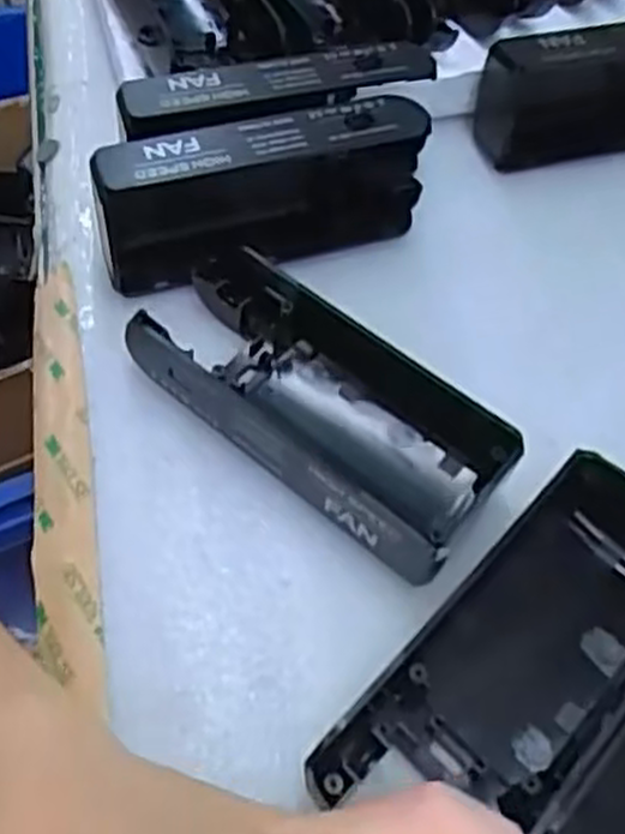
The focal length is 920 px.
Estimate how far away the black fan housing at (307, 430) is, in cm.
26.0
